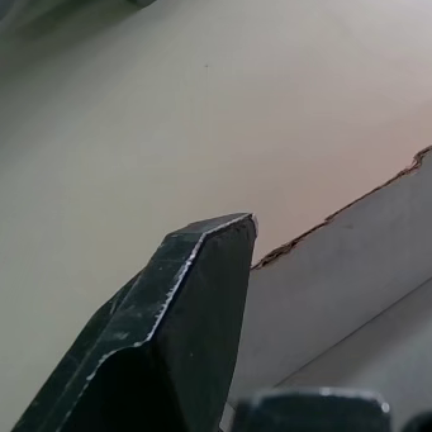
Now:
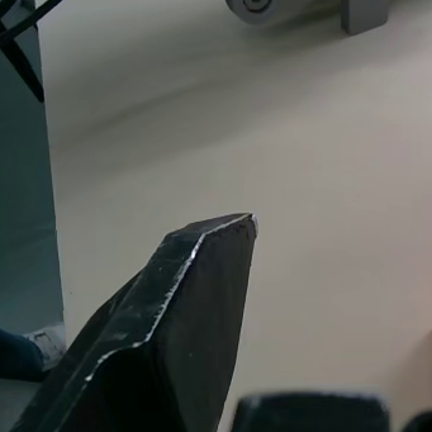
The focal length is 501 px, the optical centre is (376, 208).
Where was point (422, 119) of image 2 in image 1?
[250, 91]
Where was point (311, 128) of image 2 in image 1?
[109, 144]
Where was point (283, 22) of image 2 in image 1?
[49, 11]
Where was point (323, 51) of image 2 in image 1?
[109, 36]
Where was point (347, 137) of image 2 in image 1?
[159, 142]
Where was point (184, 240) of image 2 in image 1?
on the gripper
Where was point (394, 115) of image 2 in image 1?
[214, 96]
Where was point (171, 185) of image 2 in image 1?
out of view
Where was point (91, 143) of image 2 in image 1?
out of view
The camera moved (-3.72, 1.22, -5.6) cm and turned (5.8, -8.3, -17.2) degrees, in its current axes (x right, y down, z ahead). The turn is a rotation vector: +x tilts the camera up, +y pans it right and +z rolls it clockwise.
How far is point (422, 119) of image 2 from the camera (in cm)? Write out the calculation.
Match in image 1: (250, 91)
Lens distortion: small
With the camera's turn undone = (250, 91) rotated by (-5.8, 8.3, 17.2) degrees = (357, 125)
Parallax in x = 357 - 422 = -65 px
Pixels from centre = 357 - 376 = -19 px
Depth = (focal length * move right - pixels from centre * move ahead) / parallax = (501 * (-3.72) - (-19) * (-5.6)) / (-65) = (-1863.72 - 106.4) / (-65) = -1970.12 / (-65) = 30.3 cm
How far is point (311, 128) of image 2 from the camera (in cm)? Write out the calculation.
Match in image 1: (109, 144)
Lens distortion: small
With the camera's turn undone = (109, 144) rotated by (-5.8, 8.3, 17.2) degrees = (219, 137)
Parallax in x = 219 - 311 = -92 px
Pixels from centre = 219 - 376 = -157 px
Depth = (focal length * move right - pixels from centre * move ahead) / parallax = (501 * (-3.72) - (-157) * (-5.6)) / (-92) = (-1863.72 - 879.2) / (-92) = -2742.92 / (-92) = 29.8 cm
